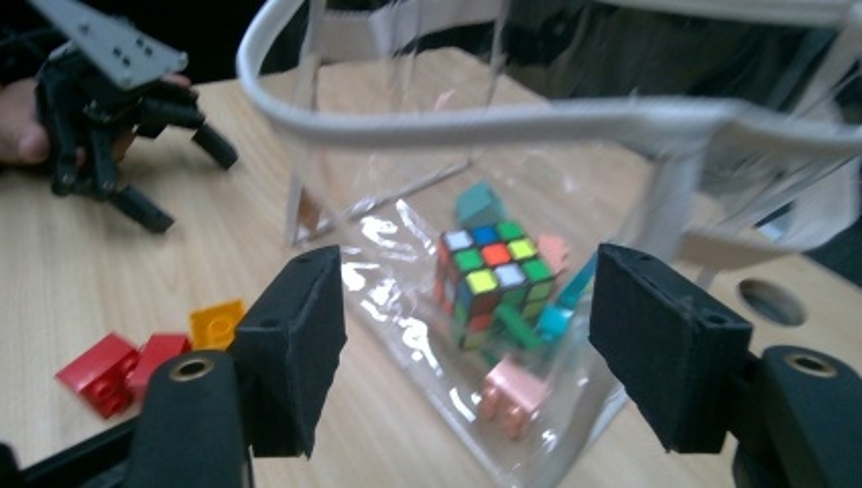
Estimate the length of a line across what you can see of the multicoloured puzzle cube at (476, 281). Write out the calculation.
Actual size ≈ 7.3 cm
Opposite edges: (439, 300), (538, 252)
Size in the image = √((538 − 439)² + (300 − 252)²) = 110 px
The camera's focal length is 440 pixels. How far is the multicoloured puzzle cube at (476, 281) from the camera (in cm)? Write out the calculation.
Depth = focal length × actual size ÷ size in the image = 440 × 7.3 ÷ 110 = 29.2 cm
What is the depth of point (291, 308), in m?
0.073
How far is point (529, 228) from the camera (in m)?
0.387
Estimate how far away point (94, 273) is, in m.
0.308
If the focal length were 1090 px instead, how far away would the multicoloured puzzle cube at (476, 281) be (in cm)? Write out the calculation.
Depth = focal length × actual size ÷ size in the image = 1090 × 7.3 ÷ 110 = 72.3 cm
